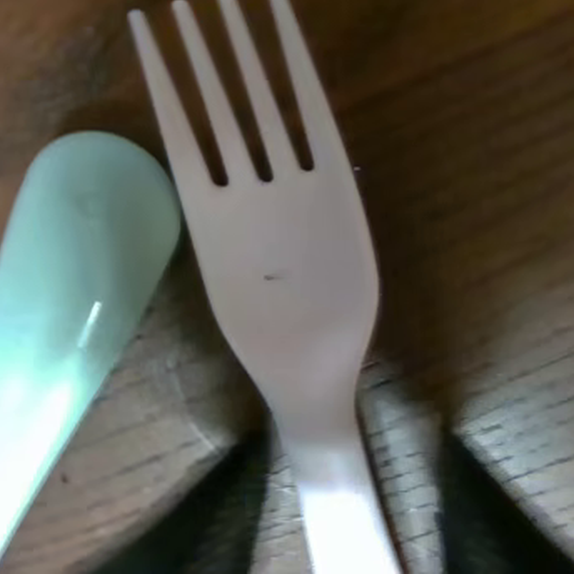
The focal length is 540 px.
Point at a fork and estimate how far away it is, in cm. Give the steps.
Pixel: (277, 231)
Edge pixels: (212, 307), (374, 260)
Size in the image = sqrt((374 - 212)^2 + (307 - 260)^2) = 169 px
Physical size: about 2.4 cm
Depth = focal length * physical size / size in the image = 540 * 2.4 / 169 = 7.7 cm
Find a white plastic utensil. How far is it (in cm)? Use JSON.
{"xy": [92, 231], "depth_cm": 7.2}
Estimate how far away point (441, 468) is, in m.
0.10
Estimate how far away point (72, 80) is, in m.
0.08
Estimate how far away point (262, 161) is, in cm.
7.5
